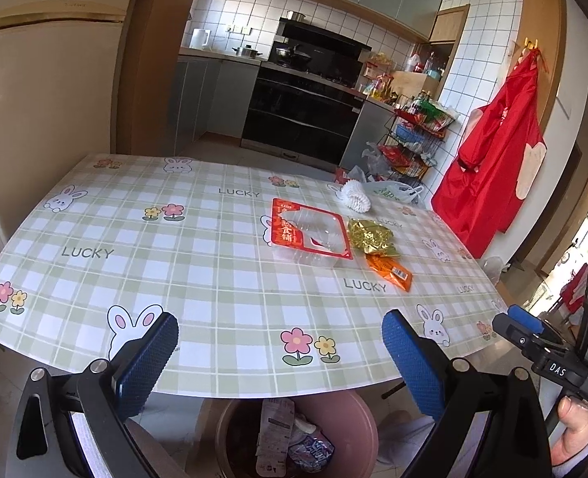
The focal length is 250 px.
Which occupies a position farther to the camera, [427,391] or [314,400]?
[314,400]

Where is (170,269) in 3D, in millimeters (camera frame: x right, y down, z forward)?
(-175, 44, 329)

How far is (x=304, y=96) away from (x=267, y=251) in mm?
1876

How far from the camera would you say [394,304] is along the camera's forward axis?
0.420 metres

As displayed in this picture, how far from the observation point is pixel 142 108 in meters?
0.675

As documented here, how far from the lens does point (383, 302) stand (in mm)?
415

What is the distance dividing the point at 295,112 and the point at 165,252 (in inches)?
76.72

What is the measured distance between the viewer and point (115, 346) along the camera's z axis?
215 millimetres

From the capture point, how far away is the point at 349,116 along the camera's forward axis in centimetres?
196.7

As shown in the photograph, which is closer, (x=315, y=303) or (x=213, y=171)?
(x=315, y=303)

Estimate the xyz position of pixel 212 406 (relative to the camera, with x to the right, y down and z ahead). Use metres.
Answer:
(-0.123, 0.263, 0.318)

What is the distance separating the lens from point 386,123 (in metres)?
1.916

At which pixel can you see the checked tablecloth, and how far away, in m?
(198, 279), 0.333 m

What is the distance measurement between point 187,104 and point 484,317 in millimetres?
1750

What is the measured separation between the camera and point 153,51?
0.569 meters

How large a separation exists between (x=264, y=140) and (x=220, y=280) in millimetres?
1997

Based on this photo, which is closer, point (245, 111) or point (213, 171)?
point (213, 171)

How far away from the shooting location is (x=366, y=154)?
1.718 m

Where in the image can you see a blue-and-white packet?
(311, 452)
